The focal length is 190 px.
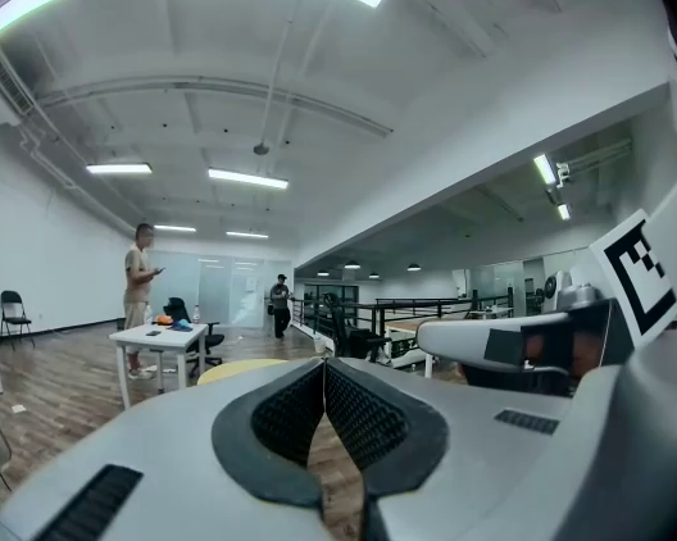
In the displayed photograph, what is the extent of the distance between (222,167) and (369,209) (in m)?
3.191

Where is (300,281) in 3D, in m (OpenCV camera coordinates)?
(-1.281, 0.376, 6.472)

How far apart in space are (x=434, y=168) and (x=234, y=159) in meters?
3.537

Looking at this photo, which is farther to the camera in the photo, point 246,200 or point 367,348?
point 246,200

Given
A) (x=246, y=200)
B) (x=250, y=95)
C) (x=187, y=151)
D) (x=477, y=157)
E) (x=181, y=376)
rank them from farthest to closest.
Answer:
1. (x=246, y=200)
2. (x=187, y=151)
3. (x=250, y=95)
4. (x=477, y=157)
5. (x=181, y=376)

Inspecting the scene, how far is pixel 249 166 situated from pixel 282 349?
12.901ft

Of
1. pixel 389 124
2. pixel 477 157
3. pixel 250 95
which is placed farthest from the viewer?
pixel 389 124

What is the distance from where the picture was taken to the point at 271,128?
8.367 feet

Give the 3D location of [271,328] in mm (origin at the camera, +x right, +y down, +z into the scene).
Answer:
(-2161, 1914, 5924)

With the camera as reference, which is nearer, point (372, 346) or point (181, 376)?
point (181, 376)

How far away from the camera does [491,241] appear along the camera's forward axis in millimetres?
5699

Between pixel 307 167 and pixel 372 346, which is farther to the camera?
pixel 307 167

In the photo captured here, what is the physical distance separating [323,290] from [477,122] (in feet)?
18.582

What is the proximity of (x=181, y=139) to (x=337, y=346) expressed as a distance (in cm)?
412.7

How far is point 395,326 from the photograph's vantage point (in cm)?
264.5

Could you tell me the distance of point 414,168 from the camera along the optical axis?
6.869ft

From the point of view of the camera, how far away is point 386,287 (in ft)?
22.890

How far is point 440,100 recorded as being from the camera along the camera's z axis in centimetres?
163.5

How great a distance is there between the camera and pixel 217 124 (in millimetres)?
2268

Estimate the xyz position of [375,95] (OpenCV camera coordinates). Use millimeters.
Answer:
(494, -2167, 1886)

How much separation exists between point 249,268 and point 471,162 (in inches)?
247.40

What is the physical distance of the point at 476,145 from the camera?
1.397 m

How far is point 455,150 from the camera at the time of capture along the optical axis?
5.234 feet
